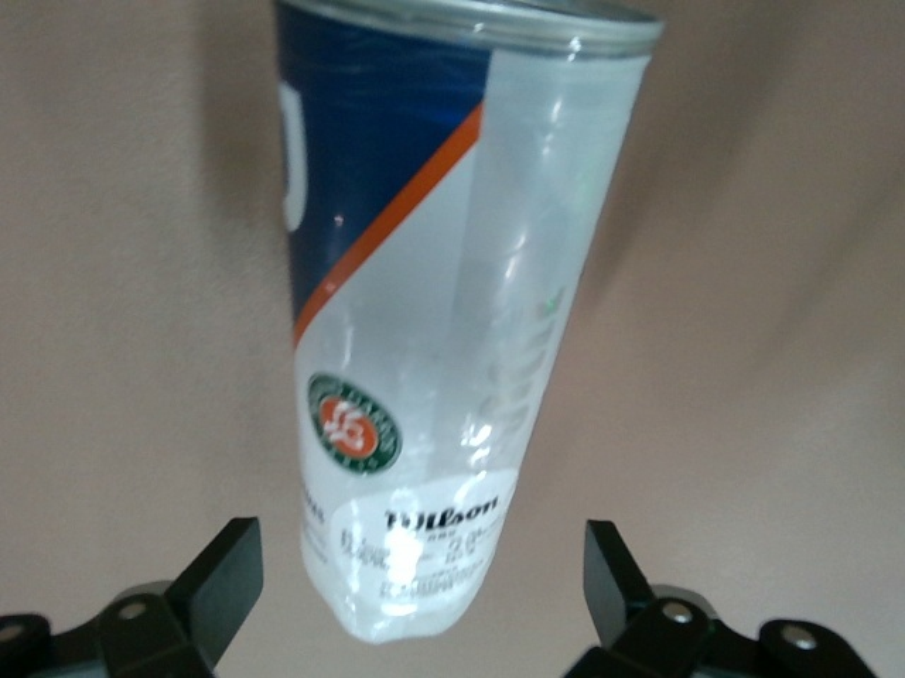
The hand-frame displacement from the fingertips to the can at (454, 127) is 1.0cm to the right, 10.6cm up and 5.9cm back.
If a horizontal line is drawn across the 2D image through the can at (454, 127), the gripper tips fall below it.
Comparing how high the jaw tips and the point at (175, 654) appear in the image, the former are higher.
